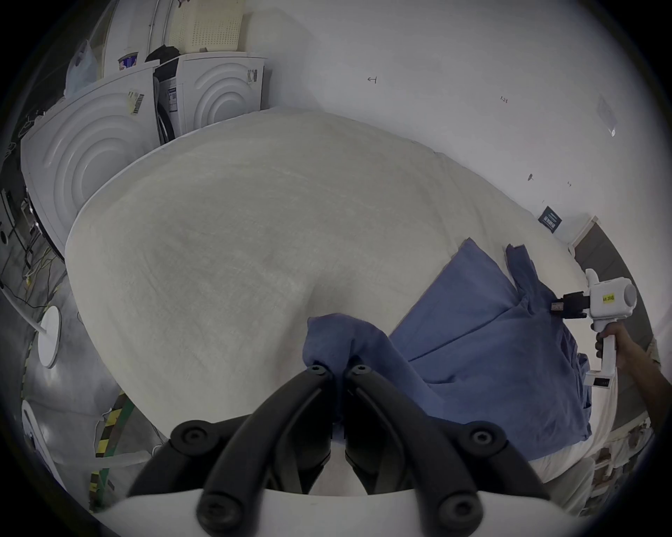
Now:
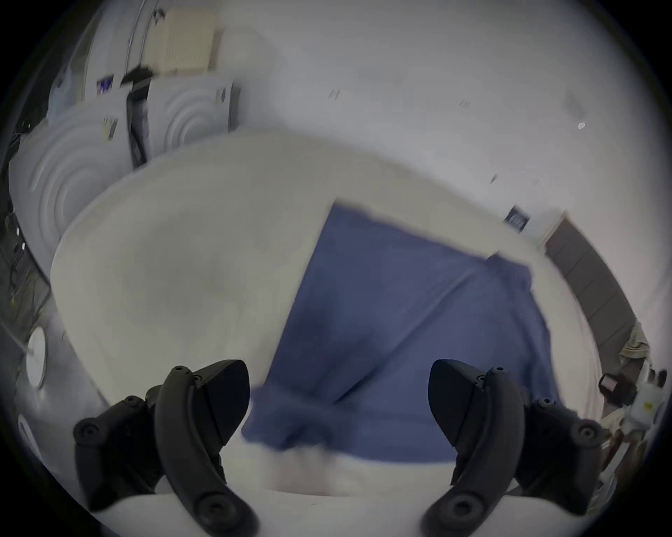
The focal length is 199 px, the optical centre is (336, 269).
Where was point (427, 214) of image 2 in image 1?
[474, 206]
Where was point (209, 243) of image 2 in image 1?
[260, 216]
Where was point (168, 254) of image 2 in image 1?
[209, 227]
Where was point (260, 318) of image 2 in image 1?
[332, 305]
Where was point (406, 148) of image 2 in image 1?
[445, 138]
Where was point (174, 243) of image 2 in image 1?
[217, 215]
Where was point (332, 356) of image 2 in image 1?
[412, 349]
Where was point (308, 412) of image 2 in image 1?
hidden
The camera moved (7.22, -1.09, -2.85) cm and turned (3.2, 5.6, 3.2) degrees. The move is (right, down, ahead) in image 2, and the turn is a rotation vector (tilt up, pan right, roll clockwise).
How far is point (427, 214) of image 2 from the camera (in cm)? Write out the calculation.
In image 1: (474, 206)
Lens distortion: too large to triangulate
Estimated depth: about 56.3 cm
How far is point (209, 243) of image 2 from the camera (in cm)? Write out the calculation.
In image 1: (260, 216)
Lens distortion: too large to triangulate
Estimated depth: about 28.0 cm
